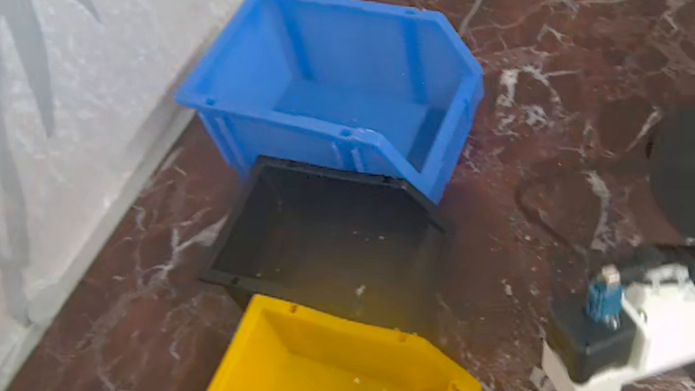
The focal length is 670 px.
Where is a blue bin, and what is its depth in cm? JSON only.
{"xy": [343, 83], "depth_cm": 73.5}
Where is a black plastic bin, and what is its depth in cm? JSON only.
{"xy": [330, 240], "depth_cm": 62.5}
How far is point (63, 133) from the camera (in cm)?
64.8
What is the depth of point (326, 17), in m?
0.674
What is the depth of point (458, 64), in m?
0.644
